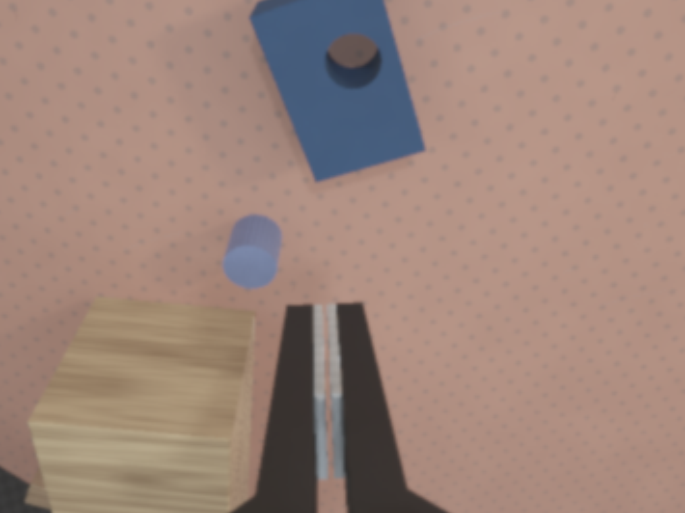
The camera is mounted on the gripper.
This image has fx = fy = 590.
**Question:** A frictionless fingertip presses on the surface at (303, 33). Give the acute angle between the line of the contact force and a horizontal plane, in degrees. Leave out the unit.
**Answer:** 90

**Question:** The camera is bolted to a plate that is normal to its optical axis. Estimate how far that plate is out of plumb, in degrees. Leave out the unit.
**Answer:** 53

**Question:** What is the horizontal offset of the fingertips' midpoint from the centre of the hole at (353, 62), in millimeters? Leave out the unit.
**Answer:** 24

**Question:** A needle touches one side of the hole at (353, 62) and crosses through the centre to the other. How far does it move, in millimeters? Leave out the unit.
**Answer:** 20

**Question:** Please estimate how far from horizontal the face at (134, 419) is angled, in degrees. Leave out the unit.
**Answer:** 90

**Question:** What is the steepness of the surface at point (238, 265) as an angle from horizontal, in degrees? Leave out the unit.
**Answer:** 0

